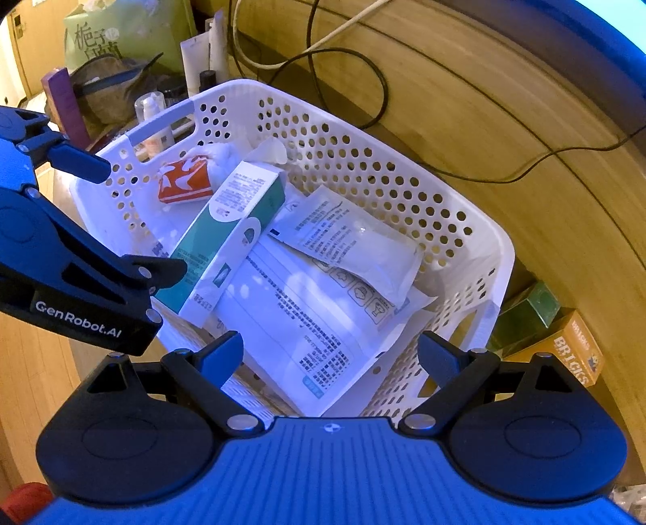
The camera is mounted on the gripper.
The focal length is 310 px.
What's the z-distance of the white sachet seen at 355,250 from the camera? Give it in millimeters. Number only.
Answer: 240
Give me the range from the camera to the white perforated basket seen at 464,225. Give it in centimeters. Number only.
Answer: 22
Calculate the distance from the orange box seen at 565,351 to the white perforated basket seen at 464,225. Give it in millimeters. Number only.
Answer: 181
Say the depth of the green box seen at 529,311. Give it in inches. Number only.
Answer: 10
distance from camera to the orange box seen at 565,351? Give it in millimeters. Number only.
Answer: 231
